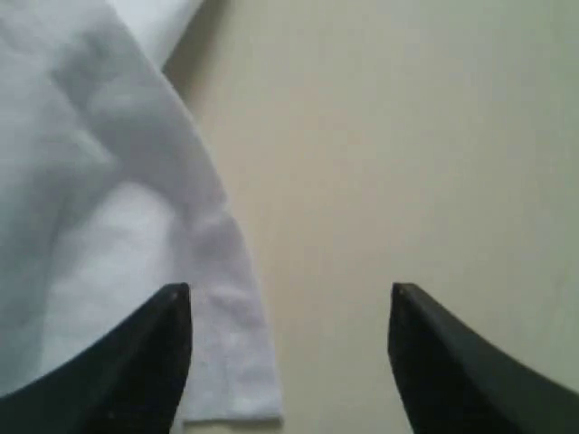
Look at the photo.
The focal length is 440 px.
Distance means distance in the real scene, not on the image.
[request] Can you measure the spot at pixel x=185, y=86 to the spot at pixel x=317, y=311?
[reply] 10.4 centimeters
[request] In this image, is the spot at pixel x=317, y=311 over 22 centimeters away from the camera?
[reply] no
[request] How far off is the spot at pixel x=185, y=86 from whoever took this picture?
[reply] 18.1 centimeters
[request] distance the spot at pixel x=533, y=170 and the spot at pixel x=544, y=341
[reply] 6.3 centimeters
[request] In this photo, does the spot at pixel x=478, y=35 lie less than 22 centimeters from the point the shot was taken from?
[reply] yes
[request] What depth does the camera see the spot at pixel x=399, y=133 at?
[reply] 17.3 centimeters
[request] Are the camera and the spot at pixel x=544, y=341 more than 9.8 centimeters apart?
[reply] yes
